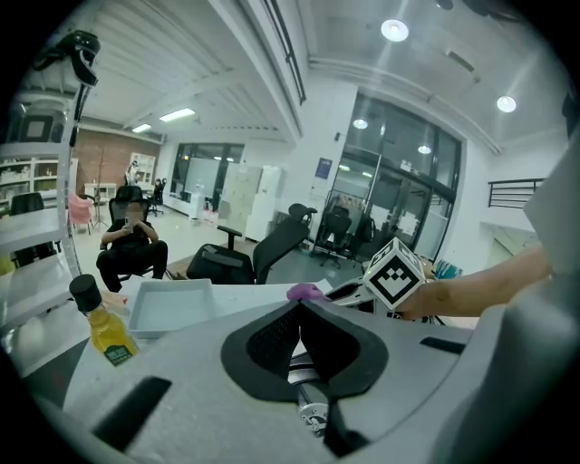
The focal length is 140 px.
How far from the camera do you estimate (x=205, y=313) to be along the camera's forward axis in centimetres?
27.4

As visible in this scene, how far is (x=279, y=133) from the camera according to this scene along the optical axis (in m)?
2.828

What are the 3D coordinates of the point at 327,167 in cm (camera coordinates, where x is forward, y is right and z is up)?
(286.4, 70.8, 147.4)

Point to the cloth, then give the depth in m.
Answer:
(306, 291), 0.257 m

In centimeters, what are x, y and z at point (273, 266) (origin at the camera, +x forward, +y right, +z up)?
(213.6, -36.1, -54.3)

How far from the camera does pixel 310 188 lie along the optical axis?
117.85 inches

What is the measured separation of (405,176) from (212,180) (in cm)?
538.0

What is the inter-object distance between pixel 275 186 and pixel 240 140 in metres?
1.961

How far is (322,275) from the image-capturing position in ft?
7.367

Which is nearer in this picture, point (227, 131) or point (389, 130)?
point (389, 130)

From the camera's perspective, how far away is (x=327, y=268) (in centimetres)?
255.0

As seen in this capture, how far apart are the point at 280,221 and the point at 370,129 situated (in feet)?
10.696

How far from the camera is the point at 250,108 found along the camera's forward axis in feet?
6.689

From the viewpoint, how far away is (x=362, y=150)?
280.2cm

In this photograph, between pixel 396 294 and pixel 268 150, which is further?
pixel 268 150

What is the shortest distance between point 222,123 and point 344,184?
3526mm

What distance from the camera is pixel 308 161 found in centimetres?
290.6
